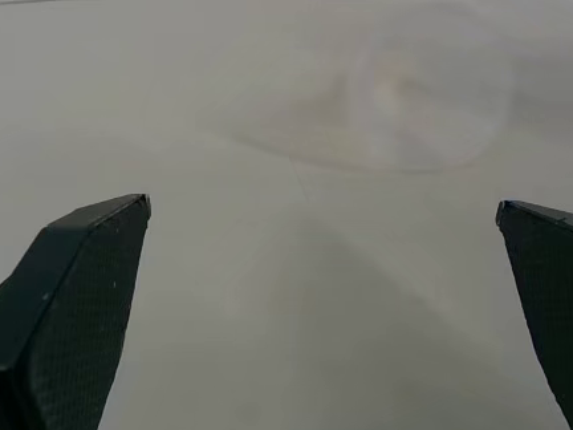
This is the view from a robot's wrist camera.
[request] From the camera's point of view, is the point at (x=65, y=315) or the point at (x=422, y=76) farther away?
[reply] point at (x=422, y=76)
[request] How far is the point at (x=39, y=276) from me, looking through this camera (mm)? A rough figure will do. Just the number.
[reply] 66
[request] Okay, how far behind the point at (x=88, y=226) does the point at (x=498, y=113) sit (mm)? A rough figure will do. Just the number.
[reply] 136
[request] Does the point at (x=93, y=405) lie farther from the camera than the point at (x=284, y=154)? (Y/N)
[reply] N
